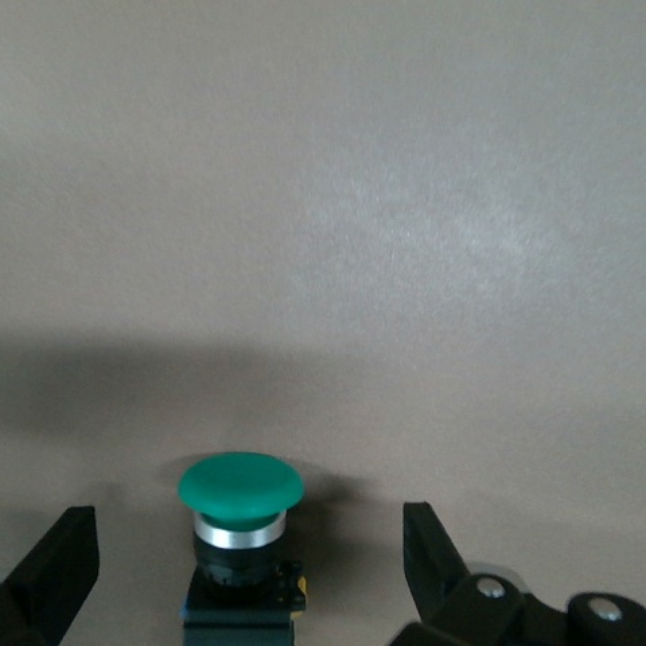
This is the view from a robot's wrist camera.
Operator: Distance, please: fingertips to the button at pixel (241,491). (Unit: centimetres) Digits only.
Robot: 1.6
